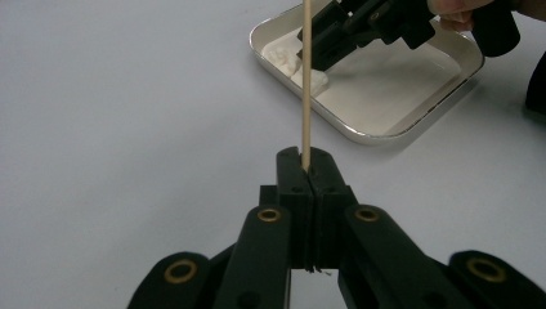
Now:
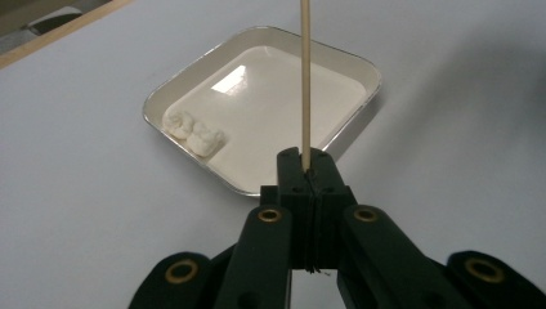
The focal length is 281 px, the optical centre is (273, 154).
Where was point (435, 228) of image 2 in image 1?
[523, 198]
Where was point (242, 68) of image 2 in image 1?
hidden
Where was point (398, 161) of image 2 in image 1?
[489, 136]
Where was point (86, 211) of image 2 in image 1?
[190, 124]
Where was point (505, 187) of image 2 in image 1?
out of view
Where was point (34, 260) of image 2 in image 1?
[143, 157]
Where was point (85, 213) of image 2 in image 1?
[189, 125]
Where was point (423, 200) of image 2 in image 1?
[511, 173]
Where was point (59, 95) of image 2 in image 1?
[149, 12]
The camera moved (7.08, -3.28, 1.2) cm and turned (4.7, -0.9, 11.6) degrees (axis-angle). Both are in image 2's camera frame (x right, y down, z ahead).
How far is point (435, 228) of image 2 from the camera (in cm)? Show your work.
In image 1: (523, 198)
Lens distortion: small
With the camera's turn undone = (523, 198) rotated by (-4.7, 0.9, -11.6) degrees = (539, 169)
Disparity in x = 539 − 435 = 104 px
Pixels from centre = 539 − 273 = 266 px
Depth = (focal length × move right − pixels from centre × move ahead) ÷ disparity = (281 × 7.08 − 266 × 1.2) ÷ 104 = (1989.48 − 319.2) ÷ 104 = 1670.28 ÷ 104 = 16.1 cm
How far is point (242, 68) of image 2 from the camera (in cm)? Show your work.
In image 1: hidden, so can't triangulate
Depth ≈ 26.5 cm
